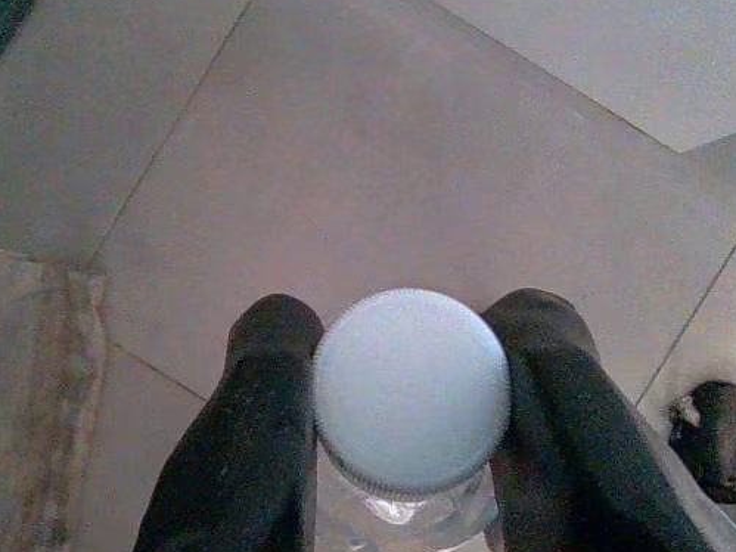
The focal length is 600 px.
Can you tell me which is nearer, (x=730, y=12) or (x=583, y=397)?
(x=583, y=397)

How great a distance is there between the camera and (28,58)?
682mm

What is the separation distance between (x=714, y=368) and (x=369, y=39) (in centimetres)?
51.5

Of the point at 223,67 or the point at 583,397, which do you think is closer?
the point at 583,397

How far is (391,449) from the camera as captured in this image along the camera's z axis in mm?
78

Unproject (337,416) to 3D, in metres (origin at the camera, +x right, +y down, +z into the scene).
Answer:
(-0.004, 0.019, 0.080)

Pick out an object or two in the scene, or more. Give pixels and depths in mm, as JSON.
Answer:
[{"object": "pale floor tiles", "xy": [369, 124], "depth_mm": 663}, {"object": "round white lid", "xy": [412, 390], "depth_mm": 79}]

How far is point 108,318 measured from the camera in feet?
2.196

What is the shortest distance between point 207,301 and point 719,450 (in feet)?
1.864

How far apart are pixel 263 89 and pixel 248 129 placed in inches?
1.86

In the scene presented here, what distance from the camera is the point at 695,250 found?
0.646m

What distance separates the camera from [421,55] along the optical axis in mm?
661

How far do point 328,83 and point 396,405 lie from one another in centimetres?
63.3

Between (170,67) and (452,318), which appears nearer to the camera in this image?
(452,318)

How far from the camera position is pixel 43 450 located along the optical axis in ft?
2.149

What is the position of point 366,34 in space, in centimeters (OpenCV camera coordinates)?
(-0.2, -26.6, 66.5)

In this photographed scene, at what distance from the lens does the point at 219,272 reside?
670 millimetres

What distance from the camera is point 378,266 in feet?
2.166
